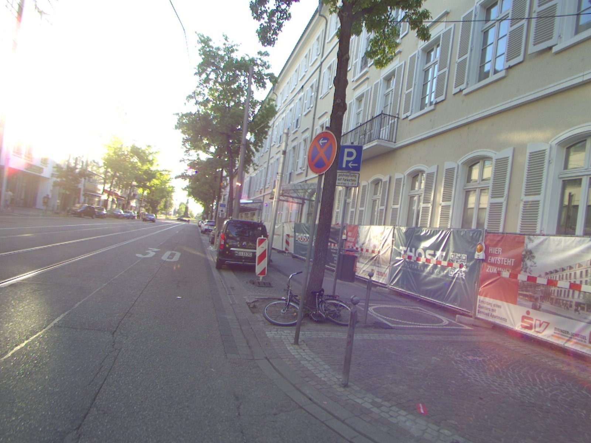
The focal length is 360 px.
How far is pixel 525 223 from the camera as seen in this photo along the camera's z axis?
24.1ft

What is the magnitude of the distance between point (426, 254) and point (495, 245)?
2.18 meters

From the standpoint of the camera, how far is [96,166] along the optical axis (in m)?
62.5

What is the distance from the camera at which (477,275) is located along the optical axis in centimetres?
768

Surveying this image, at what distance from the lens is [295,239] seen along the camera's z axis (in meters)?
20.7

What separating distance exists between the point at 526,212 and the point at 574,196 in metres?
0.87

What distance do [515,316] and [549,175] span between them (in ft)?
9.13

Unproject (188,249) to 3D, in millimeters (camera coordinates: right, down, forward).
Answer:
(-5874, 1503, 20441)

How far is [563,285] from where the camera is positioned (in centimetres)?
581

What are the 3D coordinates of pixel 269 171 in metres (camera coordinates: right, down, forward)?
(-2.56, -4.93, 37.47)

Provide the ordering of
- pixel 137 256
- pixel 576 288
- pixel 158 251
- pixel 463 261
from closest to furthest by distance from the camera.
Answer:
pixel 576 288, pixel 463 261, pixel 137 256, pixel 158 251

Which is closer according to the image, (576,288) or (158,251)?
(576,288)

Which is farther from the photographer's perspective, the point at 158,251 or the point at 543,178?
the point at 158,251

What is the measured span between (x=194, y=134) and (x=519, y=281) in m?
20.0

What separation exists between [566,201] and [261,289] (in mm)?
7277

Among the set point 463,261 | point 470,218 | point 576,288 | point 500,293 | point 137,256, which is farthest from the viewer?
point 137,256

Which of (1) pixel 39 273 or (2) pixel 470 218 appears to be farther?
(2) pixel 470 218

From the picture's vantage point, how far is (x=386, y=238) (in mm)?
11348

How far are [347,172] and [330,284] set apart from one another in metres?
4.83

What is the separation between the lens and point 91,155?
58630mm

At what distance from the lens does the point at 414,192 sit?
38.8 ft

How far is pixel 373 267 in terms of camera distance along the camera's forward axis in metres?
11.9

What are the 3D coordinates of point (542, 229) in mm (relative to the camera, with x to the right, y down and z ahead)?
(4906, 141, 6980)
